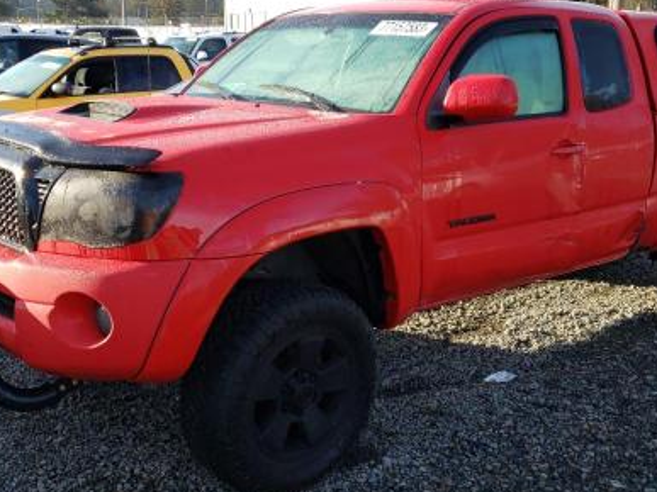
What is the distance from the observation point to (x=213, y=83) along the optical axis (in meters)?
4.24

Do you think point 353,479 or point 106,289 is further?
point 353,479

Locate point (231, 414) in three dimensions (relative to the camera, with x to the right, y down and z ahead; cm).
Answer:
(-34, 59, 294)

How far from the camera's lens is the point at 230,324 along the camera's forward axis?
9.80ft

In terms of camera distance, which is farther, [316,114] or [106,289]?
[316,114]

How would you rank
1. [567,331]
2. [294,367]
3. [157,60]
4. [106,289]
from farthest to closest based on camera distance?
[157,60]
[567,331]
[294,367]
[106,289]

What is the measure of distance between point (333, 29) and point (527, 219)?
131 centimetres

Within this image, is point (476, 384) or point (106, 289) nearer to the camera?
point (106, 289)

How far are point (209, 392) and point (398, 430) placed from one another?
1.18m

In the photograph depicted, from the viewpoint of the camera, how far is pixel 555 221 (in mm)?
4095

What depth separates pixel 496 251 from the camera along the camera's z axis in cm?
383

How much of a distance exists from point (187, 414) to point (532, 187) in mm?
1924

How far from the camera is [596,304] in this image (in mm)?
5802

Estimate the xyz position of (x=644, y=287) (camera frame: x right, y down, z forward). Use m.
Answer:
(2.39, 0.31, 6.27)

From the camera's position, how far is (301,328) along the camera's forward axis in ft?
10.1

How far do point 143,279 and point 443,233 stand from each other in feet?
4.63

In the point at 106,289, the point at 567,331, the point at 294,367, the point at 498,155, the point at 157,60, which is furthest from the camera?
the point at 157,60

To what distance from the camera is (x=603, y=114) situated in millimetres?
4264

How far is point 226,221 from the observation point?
2.82 metres

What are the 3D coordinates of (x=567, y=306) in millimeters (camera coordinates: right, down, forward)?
(1655, 417, 5747)

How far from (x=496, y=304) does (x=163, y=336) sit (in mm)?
3425

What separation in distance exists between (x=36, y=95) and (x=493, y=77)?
6973 millimetres

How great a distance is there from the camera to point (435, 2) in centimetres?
407
